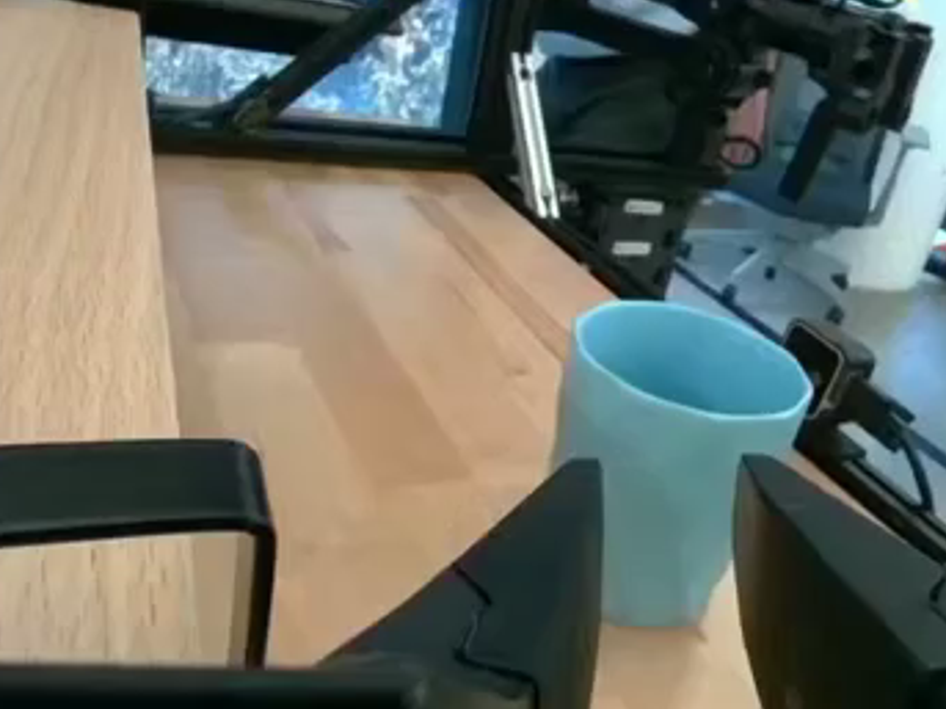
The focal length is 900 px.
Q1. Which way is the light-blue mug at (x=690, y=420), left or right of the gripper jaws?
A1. Right

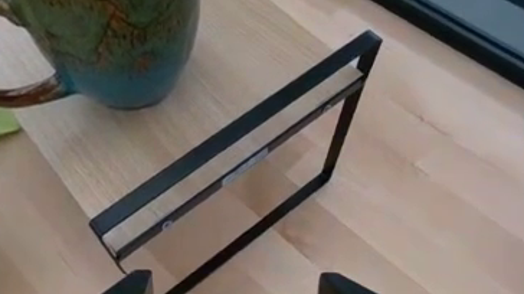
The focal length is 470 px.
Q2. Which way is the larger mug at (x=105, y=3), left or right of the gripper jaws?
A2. Left

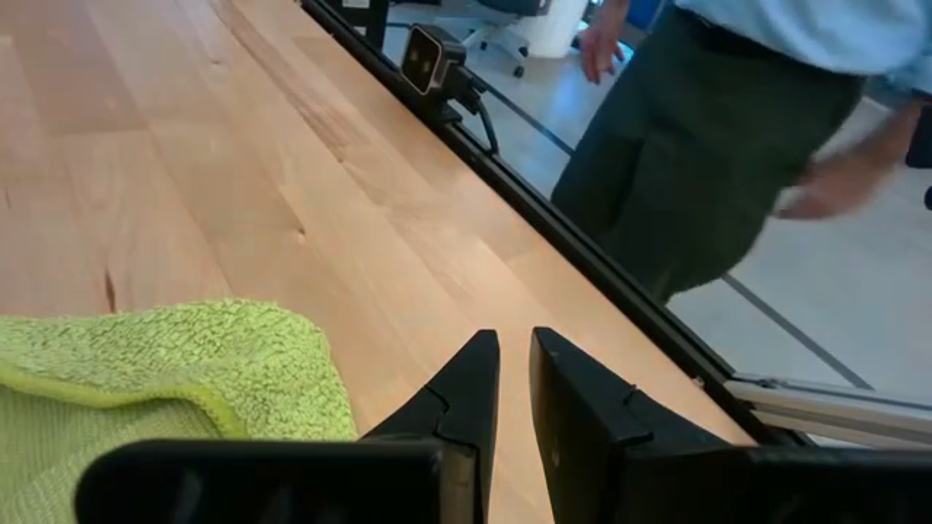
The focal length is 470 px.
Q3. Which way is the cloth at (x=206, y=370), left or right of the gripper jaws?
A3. Left

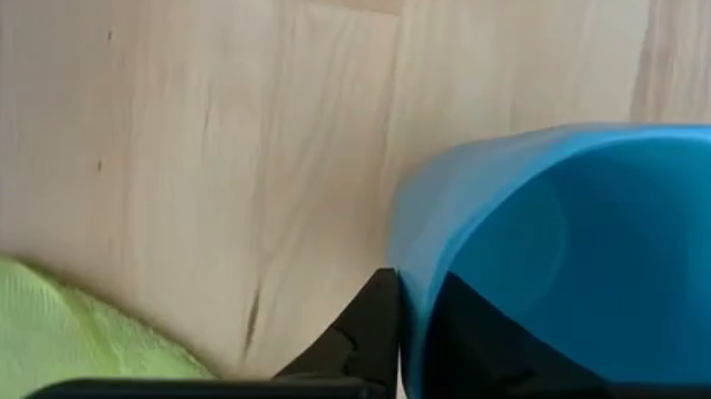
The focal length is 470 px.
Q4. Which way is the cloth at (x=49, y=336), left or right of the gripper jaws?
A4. Left

